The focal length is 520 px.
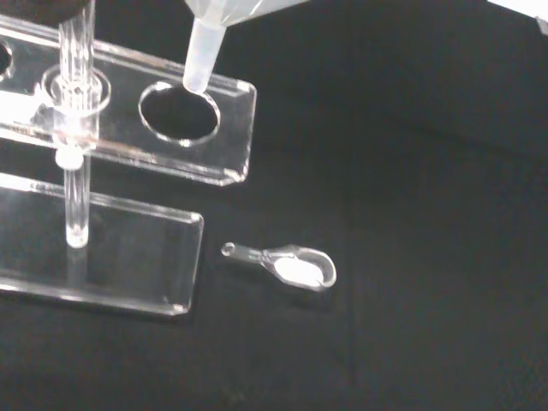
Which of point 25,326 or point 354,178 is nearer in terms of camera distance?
point 25,326

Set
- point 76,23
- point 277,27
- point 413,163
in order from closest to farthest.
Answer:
point 76,23, point 413,163, point 277,27

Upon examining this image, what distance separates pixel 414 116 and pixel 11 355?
0.511m

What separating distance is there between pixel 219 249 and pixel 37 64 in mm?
232

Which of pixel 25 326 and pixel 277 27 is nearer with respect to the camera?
pixel 25 326

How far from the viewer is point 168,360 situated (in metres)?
0.409

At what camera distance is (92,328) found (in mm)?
403

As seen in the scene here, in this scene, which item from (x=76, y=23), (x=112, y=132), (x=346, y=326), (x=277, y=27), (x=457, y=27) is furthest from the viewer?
(x=457, y=27)

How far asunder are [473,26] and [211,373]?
68.0 centimetres

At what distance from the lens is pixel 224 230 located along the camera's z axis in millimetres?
486

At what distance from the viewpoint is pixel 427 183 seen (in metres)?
0.605

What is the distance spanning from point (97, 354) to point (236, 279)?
0.129 m

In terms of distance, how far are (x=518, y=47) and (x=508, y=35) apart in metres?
0.027

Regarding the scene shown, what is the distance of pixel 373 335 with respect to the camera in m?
0.478

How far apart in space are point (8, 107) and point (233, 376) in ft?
0.849

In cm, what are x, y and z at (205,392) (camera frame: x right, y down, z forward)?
(-5.5, 14.3, 40.5)

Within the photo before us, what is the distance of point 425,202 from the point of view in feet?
1.930

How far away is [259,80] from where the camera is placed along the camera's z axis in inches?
23.94

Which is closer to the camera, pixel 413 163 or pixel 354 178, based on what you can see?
pixel 354 178

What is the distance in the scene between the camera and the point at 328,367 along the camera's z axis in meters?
0.447

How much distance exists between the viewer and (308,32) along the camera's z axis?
684mm

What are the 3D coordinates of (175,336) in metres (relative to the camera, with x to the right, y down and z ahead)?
(-0.080, 0.104, 0.420)

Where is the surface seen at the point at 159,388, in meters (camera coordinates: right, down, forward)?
(-0.088, 0.137, 0.396)
